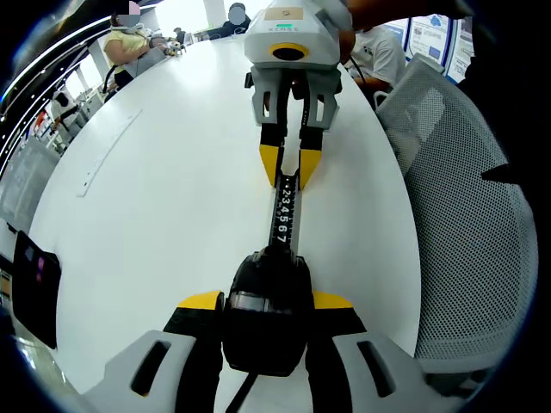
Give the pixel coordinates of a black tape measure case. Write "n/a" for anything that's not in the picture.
[268, 311]
